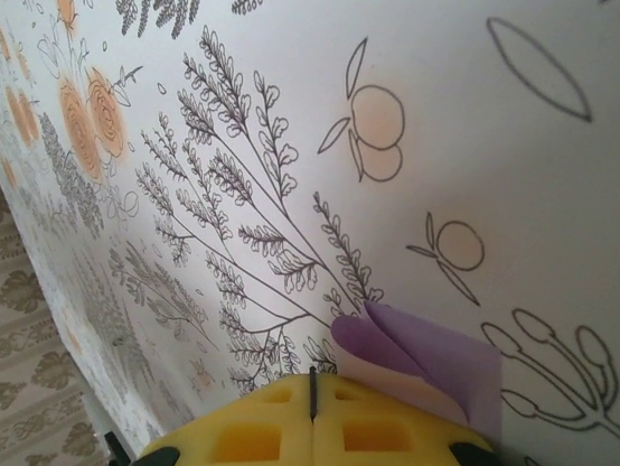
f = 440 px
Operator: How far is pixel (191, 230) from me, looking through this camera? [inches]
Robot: 4.8 inches
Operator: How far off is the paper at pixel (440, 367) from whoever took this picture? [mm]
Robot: 67 millimeters
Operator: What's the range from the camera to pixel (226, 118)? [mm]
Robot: 89 millimeters
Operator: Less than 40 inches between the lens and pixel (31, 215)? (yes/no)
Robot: Yes
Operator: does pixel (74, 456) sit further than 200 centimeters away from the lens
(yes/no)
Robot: No
